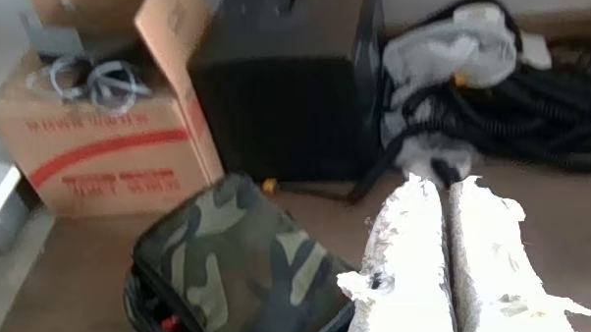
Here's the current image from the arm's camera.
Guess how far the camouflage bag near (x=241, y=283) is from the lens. Somewhere near 0.757 m.
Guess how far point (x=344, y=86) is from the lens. Somewhere near 0.968 m.
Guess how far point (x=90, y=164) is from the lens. Somewhere near 1.079 m.
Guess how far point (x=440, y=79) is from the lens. Somewhere near 1.134 m.
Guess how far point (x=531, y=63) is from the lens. Somewhere near 1.212 m.
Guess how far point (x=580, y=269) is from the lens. Somewhere near 0.864 m.
